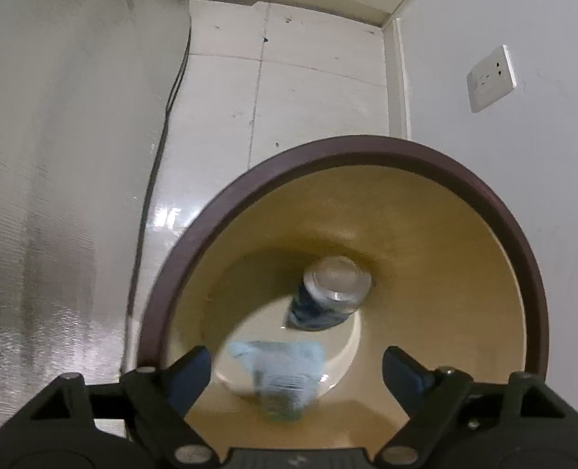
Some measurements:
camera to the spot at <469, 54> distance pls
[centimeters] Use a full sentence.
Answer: The distance from the camera to the spot at <469, 54> is 49.6 centimeters.
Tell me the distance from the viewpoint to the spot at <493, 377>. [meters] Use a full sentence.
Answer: The camera is separated from the spot at <493, 377> by 0.208 meters.
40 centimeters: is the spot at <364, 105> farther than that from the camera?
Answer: Yep
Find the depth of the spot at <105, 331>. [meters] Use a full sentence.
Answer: The range from the camera to the spot at <105, 331> is 0.437 meters.
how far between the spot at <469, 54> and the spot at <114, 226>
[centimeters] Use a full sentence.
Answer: The spot at <469, 54> and the spot at <114, 226> sit about 63.9 centimeters from each other.
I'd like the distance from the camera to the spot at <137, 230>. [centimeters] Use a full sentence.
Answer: The spot at <137, 230> appears at a camera distance of 55.0 centimeters.
